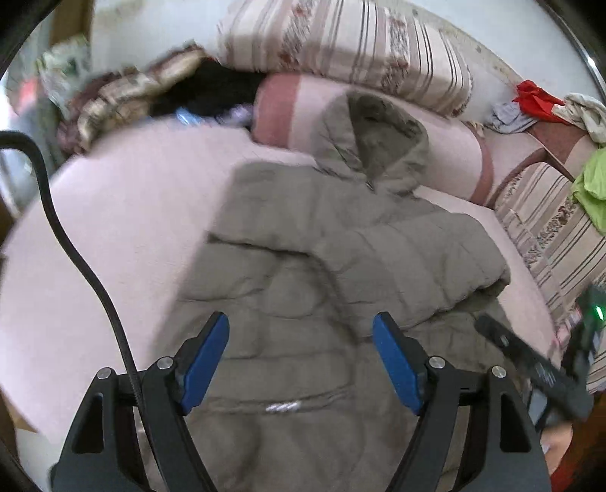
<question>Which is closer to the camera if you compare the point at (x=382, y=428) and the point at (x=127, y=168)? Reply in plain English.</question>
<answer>Comparing the point at (x=382, y=428) and the point at (x=127, y=168), the smaller distance from the camera belongs to the point at (x=382, y=428).</answer>
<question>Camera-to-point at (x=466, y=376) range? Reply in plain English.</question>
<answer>The distance from the camera to the point at (x=466, y=376) comes out to 6.3 cm.</answer>
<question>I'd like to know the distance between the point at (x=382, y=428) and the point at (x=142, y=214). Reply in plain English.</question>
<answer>Taking depth into account, the point at (x=382, y=428) and the point at (x=142, y=214) are 44.7 cm apart.</answer>
